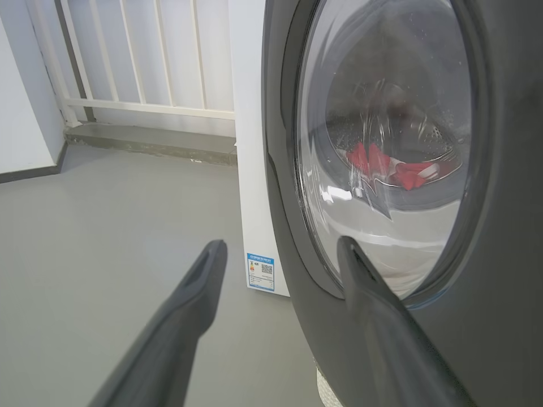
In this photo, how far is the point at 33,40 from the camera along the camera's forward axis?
1126 mm

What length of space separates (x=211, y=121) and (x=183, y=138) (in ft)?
0.499

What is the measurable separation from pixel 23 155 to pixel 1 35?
0.441 m

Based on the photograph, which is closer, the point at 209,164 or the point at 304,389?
the point at 304,389

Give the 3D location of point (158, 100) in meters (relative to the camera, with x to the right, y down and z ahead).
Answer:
(-0.503, -0.458, 1.248)

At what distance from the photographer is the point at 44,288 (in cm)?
67.3

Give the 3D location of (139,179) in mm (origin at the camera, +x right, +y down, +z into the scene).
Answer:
(-530, -96, 1143)

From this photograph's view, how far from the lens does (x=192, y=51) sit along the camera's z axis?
108.2 cm

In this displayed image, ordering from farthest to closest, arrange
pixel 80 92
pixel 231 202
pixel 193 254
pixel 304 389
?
pixel 80 92 > pixel 231 202 > pixel 193 254 > pixel 304 389

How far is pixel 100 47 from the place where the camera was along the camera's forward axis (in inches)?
45.97

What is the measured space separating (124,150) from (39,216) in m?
0.562

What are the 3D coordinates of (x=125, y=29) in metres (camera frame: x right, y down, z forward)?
(-0.584, -0.698, 1.098)

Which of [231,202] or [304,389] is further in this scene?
[231,202]

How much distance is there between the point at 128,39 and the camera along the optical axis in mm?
1122

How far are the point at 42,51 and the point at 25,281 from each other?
3.438 ft

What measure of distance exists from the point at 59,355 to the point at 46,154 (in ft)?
3.173

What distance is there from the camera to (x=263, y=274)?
60.8 cm

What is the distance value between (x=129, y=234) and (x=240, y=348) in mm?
514

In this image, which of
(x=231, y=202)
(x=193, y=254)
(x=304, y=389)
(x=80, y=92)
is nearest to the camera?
(x=304, y=389)

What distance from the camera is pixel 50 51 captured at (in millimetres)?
1187

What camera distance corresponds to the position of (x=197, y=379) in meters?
0.495

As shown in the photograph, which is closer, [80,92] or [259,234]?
[259,234]

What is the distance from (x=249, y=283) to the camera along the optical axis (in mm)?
639
